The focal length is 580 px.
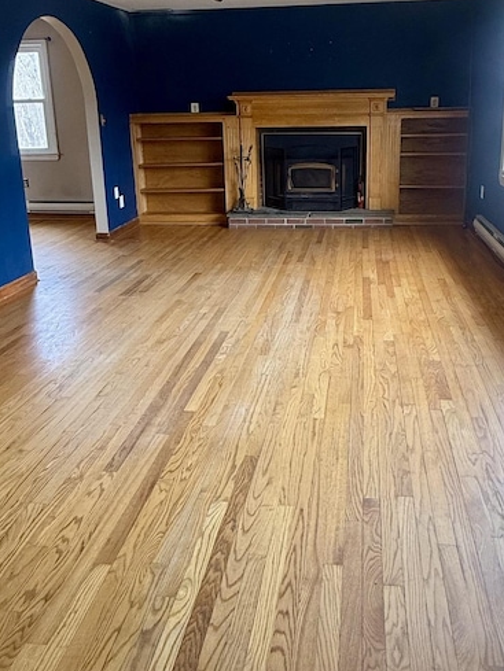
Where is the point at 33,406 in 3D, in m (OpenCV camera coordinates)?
(-0.95, 0.30, 2.67)

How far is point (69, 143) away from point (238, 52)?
2.30m

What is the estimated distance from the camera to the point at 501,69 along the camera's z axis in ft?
14.9

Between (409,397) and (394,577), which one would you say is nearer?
(394,577)

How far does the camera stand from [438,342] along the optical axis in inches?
121

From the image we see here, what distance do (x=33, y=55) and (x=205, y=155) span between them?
92.1 inches

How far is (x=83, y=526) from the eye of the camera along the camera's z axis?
1918 mm

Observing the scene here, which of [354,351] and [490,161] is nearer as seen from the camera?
[354,351]

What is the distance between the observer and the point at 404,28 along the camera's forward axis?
5.74m

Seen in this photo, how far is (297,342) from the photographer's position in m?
3.18

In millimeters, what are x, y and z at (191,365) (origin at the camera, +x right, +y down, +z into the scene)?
(-298, 137, 2976)

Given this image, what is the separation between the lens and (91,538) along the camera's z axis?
1.86 meters

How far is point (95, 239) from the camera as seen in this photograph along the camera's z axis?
5.93m

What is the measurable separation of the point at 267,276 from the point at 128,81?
131 inches

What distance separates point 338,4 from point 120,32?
92.8 inches

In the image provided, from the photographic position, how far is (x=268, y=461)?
85.5 inches

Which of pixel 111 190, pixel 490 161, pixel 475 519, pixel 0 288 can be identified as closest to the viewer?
pixel 475 519

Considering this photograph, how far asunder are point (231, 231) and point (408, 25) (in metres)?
2.89

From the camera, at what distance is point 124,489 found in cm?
208

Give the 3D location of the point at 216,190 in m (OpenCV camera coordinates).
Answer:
(-0.39, -1.64, 6.34)

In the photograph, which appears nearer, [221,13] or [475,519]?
[475,519]

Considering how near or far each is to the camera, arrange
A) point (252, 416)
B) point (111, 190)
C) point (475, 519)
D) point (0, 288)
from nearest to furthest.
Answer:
point (475, 519) < point (252, 416) < point (0, 288) < point (111, 190)

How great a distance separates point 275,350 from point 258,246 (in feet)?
8.09
